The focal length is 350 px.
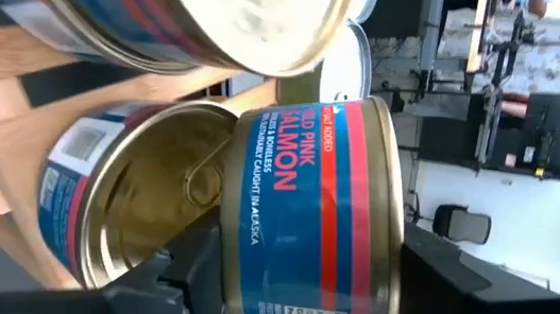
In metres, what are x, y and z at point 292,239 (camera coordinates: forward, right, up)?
(0.084, 0.003, -0.020)

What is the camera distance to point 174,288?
0.200 feet

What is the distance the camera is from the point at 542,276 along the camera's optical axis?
366.7cm

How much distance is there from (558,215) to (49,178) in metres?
4.476

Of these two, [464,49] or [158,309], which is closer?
[158,309]

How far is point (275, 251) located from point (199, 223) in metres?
0.023

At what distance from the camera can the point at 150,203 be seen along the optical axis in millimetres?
112

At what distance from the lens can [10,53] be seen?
0.353ft

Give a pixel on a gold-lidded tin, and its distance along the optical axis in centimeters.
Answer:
(151, 189), 11.3 centimeters

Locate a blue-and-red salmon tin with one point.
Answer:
[315,189]

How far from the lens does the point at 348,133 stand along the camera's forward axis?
92mm

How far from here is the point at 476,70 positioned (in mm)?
2494

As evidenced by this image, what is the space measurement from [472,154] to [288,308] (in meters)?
2.999

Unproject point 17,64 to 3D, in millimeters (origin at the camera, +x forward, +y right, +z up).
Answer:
(110, -87, 31)

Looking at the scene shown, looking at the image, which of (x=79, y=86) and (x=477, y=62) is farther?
(x=477, y=62)

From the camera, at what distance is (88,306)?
0.114 feet

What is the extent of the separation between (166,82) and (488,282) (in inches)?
5.69

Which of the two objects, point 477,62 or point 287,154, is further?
point 477,62

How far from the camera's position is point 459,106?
9.022ft
